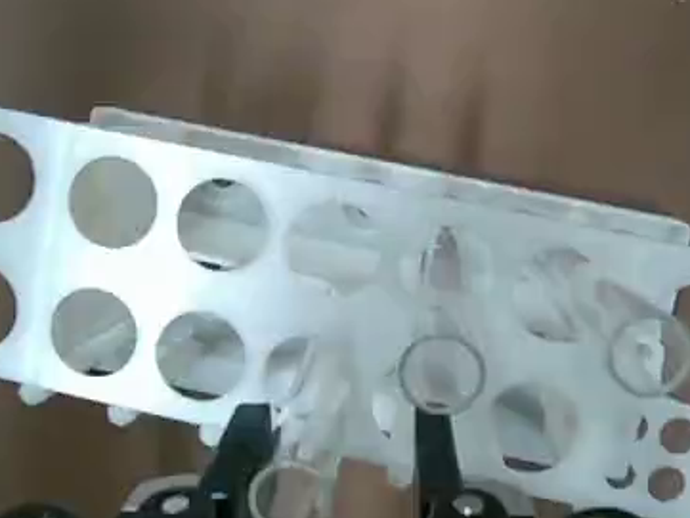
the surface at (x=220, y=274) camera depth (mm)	186
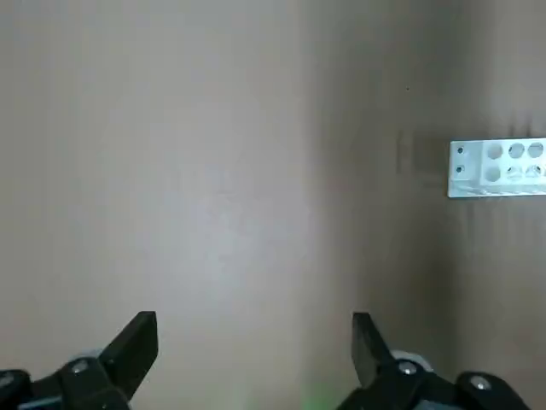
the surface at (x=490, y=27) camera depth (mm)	549
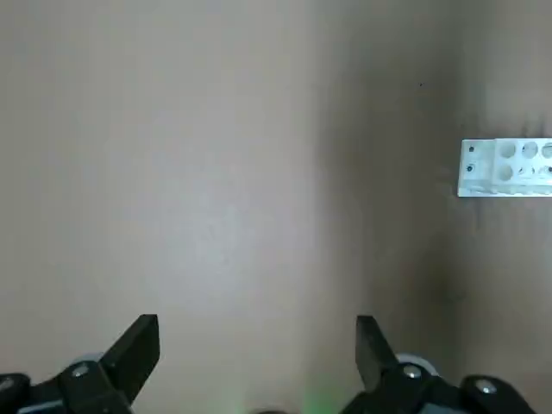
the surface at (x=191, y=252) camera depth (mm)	618
